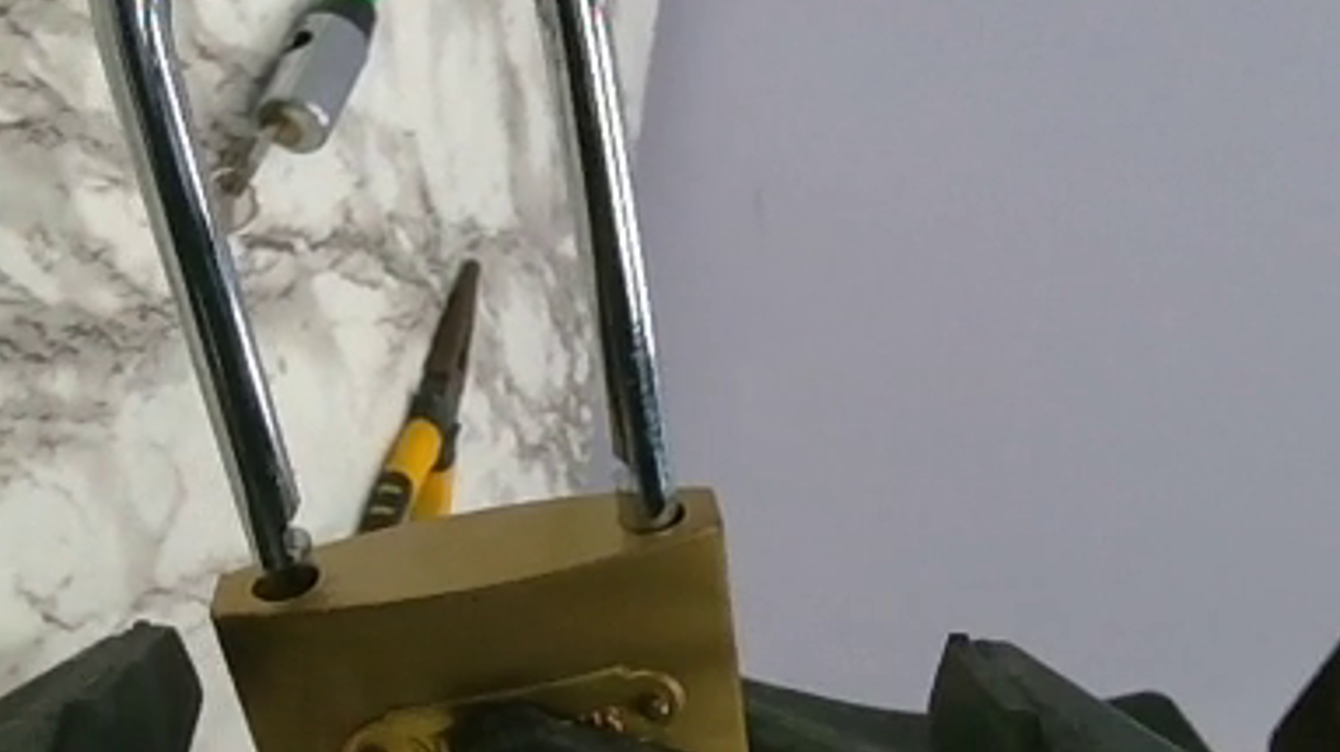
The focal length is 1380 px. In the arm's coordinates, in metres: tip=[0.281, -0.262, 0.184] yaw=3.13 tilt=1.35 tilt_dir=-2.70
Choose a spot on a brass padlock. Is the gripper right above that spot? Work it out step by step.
Brass padlock: pixel (579, 603)
Where the gripper would land: (532, 665)
Error right in the image ~ 0.003 m
Error up in the image ~ 0.007 m
Image right, in the arm's axes = (cos(yaw), sin(yaw)) = (cos(3.13), sin(3.13)) = (-1.000, 0.012)
Image up, in the arm's axes = (-sin(yaw), cos(yaw)) = (-0.012, -1.000)
Move = error right * image right + error up * image up = 0.003 * (-1.000, 0.012) + 0.007 * (-0.012, -1.000) = (-0.003, -0.007) m
New position = tip + move = (0.281, -0.262) + (-0.003, -0.007) = (0.278, -0.269) m
Length of the move = sqrt((-0.003)**2 + (-0.007)**2) = 0.008 m
Lined up (within 0.02 m)? 0.008 < 0.02, so yes
